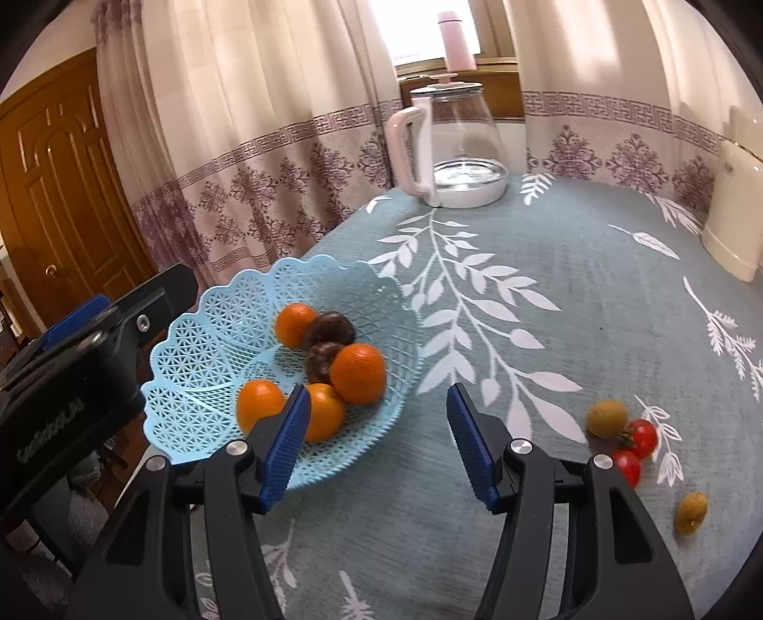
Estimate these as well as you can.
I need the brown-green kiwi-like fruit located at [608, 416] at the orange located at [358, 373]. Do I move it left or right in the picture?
left

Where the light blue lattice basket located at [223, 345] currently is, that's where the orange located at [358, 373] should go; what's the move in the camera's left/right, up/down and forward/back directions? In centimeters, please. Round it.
13 centimetres to the left, then 1 centimetre up, then 8 centimetres forward

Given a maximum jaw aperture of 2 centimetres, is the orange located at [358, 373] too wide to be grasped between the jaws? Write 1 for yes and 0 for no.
1

